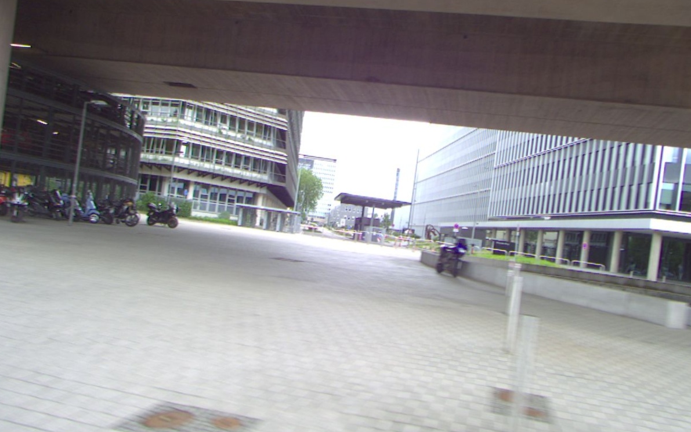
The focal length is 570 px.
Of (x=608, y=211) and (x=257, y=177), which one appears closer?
(x=608, y=211)

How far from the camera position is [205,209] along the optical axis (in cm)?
6279

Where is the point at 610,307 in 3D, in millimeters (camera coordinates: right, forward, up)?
(5817, 12486, -1936)

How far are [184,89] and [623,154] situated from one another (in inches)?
1796

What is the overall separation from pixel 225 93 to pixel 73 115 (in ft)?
25.3

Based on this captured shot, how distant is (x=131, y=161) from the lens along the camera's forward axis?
34.2 m

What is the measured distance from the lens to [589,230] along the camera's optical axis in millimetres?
65577

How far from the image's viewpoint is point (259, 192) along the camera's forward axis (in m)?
74.2

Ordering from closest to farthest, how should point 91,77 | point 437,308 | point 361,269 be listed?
1. point 437,308
2. point 361,269
3. point 91,77

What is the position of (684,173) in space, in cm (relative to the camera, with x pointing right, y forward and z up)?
(3040, 5136, 366)

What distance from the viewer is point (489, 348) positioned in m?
6.90

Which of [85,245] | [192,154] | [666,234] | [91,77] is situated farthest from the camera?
[192,154]

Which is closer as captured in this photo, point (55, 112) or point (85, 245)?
point (85, 245)

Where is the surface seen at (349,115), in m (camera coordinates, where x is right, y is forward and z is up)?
(0.23, 32.19, 5.38)

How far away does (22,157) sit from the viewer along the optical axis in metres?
25.1

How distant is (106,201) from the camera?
30841 millimetres

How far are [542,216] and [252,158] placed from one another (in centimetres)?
3874

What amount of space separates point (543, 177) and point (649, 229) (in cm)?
2645

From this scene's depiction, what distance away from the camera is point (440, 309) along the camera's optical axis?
986 cm

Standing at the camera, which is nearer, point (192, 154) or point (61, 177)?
point (61, 177)

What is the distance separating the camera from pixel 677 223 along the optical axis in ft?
168

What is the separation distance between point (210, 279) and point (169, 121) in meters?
59.9

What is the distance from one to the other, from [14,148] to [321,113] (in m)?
15.4
